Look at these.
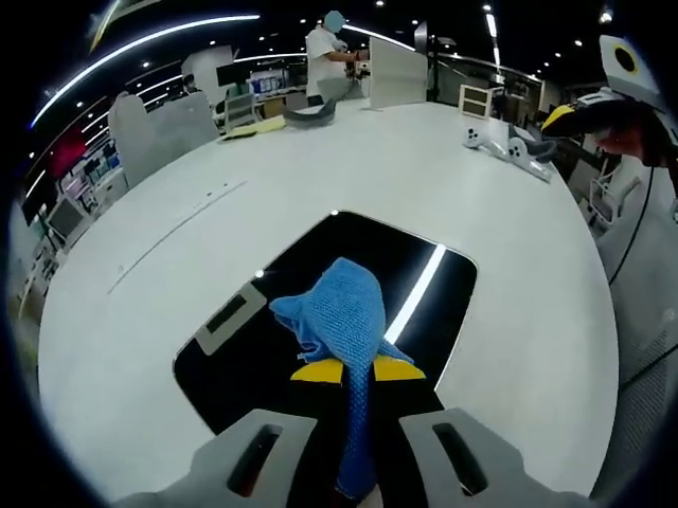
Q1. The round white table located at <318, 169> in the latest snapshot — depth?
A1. About 13.4 inches.

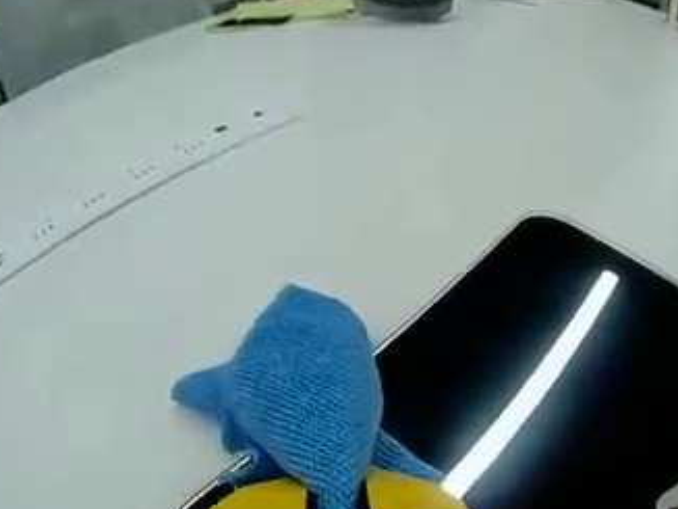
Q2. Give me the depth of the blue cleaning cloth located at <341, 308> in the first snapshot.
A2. Close to 4.6 inches.

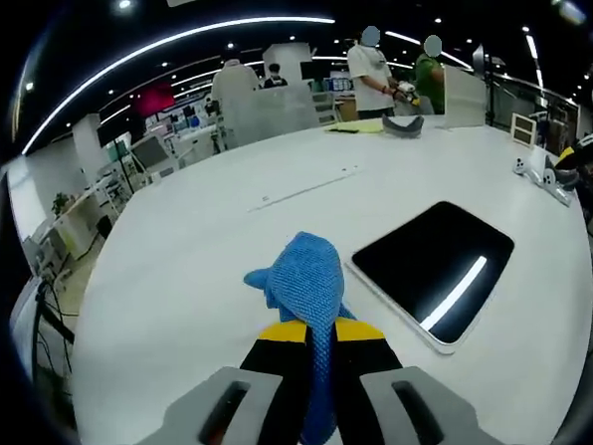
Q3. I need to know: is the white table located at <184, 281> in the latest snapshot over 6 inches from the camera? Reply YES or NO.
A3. YES

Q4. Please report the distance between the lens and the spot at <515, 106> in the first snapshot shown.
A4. It's 118.2 inches away.

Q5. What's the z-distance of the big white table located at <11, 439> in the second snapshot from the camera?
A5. The depth is 5.5 inches.

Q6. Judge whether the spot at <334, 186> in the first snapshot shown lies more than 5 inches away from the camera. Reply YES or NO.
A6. YES

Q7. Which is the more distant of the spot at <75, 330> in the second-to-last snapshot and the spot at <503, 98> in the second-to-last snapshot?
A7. That would be the spot at <503, 98> in the second-to-last snapshot.

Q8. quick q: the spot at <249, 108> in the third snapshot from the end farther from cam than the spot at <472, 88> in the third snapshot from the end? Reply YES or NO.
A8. YES

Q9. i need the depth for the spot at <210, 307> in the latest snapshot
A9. Close to 8.9 inches.

